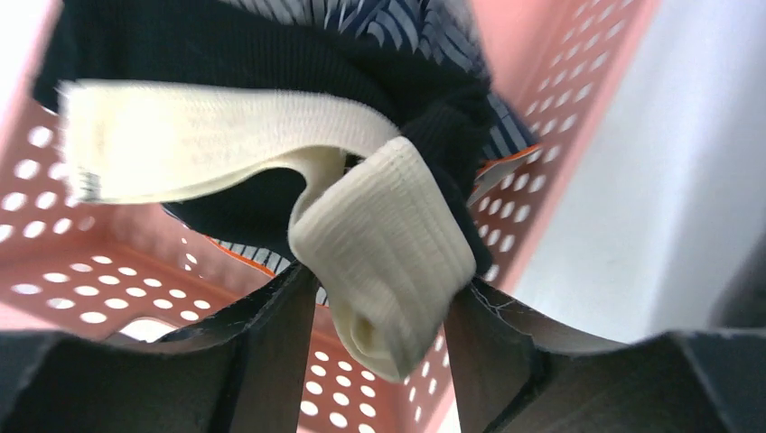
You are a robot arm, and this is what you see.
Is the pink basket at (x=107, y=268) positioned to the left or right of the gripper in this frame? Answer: left
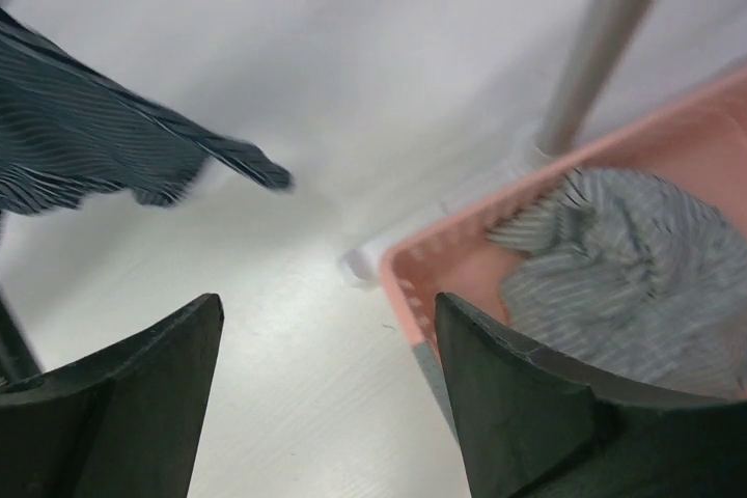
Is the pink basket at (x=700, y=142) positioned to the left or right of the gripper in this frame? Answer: right
